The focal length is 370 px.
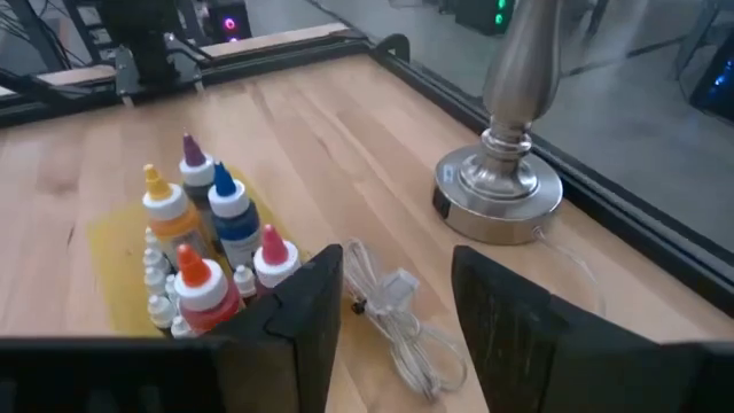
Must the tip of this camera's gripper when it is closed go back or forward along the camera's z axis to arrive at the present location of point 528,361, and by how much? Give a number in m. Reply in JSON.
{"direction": "back", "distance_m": 0.041}

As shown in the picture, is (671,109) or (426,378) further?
(671,109)

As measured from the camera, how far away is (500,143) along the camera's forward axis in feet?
1.145

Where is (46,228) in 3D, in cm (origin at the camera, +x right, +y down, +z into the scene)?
(-34.3, 2.4, 39.1)

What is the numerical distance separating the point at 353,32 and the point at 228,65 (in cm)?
28.1

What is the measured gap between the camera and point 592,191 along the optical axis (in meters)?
0.399

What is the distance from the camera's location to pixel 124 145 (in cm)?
51.5

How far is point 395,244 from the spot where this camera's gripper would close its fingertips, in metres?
0.262

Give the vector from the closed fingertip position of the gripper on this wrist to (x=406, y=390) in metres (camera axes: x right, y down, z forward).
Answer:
(0.016, 0.112, 0.153)

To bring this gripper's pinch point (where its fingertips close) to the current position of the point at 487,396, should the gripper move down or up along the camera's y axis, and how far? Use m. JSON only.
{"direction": "down", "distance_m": 0.026}

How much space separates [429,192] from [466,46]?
12.206ft

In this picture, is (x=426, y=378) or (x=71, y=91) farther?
(x=71, y=91)

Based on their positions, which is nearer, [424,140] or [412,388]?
[412,388]

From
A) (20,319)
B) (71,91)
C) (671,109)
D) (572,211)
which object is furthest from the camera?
(671,109)

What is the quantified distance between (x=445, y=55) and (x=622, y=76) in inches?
62.06

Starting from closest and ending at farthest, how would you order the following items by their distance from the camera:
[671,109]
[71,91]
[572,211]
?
[572,211]
[71,91]
[671,109]

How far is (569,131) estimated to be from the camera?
8.569 ft

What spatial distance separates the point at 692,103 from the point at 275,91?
3566 millimetres

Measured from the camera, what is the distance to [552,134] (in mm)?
2575

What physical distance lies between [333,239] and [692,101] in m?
3.745

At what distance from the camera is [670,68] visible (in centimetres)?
335.4

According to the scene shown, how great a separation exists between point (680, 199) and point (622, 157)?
1.400 feet

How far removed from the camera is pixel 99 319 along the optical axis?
0.307 m

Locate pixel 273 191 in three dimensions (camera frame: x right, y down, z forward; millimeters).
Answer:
(-111, -18, 434)

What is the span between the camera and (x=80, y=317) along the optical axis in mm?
309

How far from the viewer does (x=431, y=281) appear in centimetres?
33.5

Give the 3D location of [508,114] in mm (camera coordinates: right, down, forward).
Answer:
(121, -80, 320)
